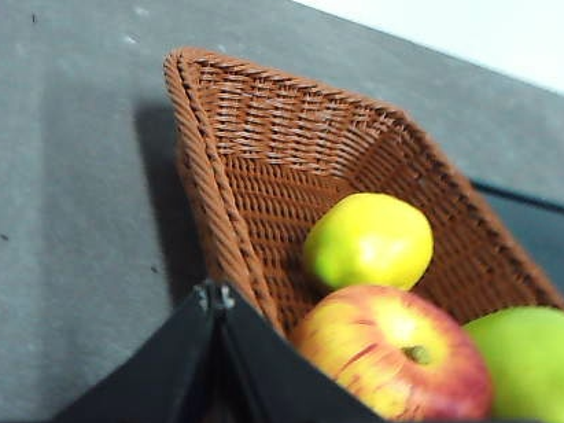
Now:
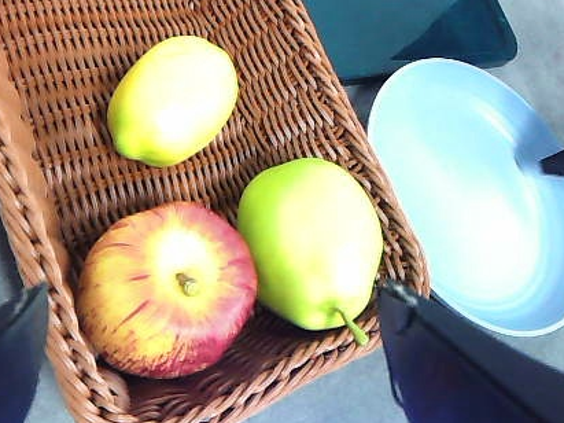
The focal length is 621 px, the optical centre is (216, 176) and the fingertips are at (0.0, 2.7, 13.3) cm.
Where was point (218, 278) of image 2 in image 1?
[451, 354]
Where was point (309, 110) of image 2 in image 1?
[506, 292]
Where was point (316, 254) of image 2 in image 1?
[559, 372]
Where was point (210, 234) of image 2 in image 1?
[434, 315]
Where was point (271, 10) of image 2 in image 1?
[453, 208]
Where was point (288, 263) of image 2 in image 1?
[524, 380]
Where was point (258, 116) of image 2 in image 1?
[446, 304]
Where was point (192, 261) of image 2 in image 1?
[417, 340]
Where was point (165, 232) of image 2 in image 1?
[387, 299]
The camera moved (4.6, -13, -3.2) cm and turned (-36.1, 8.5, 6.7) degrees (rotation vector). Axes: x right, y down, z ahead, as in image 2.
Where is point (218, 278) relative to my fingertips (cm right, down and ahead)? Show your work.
Same point in image 1: (451, 354)
Lens distortion: small
With the camera's turn undone = (451, 354) rotated by (36.1, -8.5, -6.7) degrees = (350, -74)
Shift in y = -74 - 278 = -352 px
Pixels from centre = -74 - 176 = -250 px
Depth = (focal length * move down - pixels from centre * move ahead) / shift = (621 * (-13) - (-250) * (-3.2)) / (-352) = (-8073 - 800) / (-352) = -8873 / (-352) = 25.2 cm
Right of the camera = (x - centre x) * depth / focal length = (218 - 216) * 25.2 / 621 = 0.1 cm
Down from the camera = (y - centre y) * depth / focal length = (278 - 176) * 25.2 / 621 = 4.1 cm
Offset = (right, down, depth) - fingertips = (0.1, 4.1, 25.2) - (0.0, 2.7, 13.3) = (0.1, 1.4, 11.9) cm
Between the fingers? no
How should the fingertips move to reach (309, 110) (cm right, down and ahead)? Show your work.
Same point in image 1: (506, 292)
Lens distortion: small
With the camera's turn undone = (506, 292) rotated by (36.1, -8.5, -6.7) degrees = (409, -148)
Shift in y = -148 - 110 = -258 px
Pixels from centre = -148 - 176 = -324 px
Depth = (focal length * move down - pixels from centre * move ahead) / shift = (621 * (-13) - (-324) * (-3.2)) / (-258) = (-8073 - 1036.8) / (-258) = -9109.8 / (-258) = 35.3 cm
Right of the camera = (x - centre x) * depth / focal length = (309 - 216) * 35.3 / 621 = 5.3 cm
Down from the camera = (y - centre y) * depth / focal length = (110 - 176) * 35.3 / 621 = -3.8 cm
Offset = (right, down, depth) - fingertips = (5.3, -3.8, 35.3) - (0.0, 2.7, 13.3) = (5.3, -6.5, 22.0) cm
Between the fingers? no
